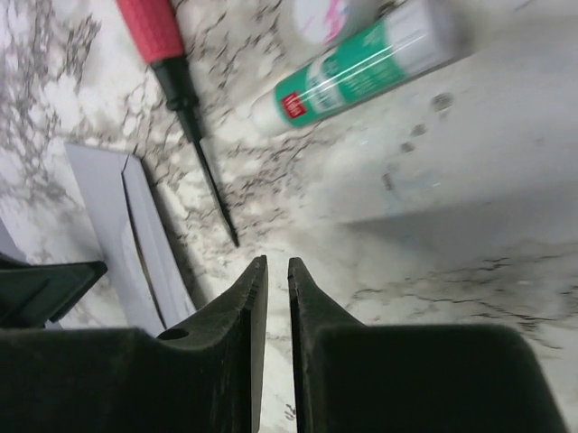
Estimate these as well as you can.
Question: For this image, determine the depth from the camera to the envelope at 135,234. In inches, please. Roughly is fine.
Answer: The camera is 12 in from the envelope at 135,234.

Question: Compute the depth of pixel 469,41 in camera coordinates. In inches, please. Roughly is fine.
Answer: Depth: 4 in.

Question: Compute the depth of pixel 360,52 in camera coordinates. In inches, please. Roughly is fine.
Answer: The depth is 4 in.

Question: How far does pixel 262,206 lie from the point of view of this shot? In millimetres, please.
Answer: The depth is 189 mm.

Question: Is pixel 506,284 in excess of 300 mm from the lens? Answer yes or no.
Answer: no

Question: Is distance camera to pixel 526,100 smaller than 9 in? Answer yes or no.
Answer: yes

